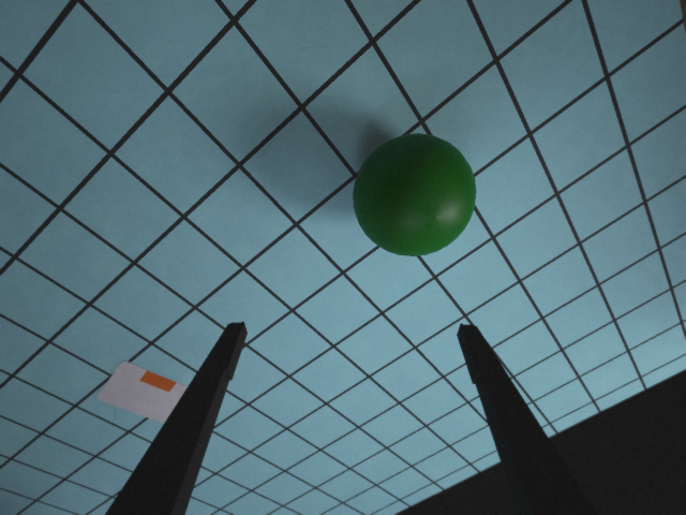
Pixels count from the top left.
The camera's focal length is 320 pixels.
> Check: point (462,428) lies to the left of the end effector? Reply YES or NO.
NO
> In 3D, how far are the fingertips from the ball at (414,194)? Tell me briefly.
The gap between the jaw tips and the ball at (414,194) is about 6.7 centimetres.
> how far the card at (142,392) from gripper fingers
Tell me briefly.
From the end effector fingertips to the card at (142,392) it is 23.9 centimetres.
> Teleop here — fingers closer to point (349,31) or point (175,351)? Tell me briefly.
Relative to the fingertips, the closer of point (349,31) and point (175,351) is point (349,31).
> Give the along-axis distance from the fingertip plane to point (462,428). Tell me briefly.
To be level with point (462,428), the gripper must still advance 7.4 centimetres.
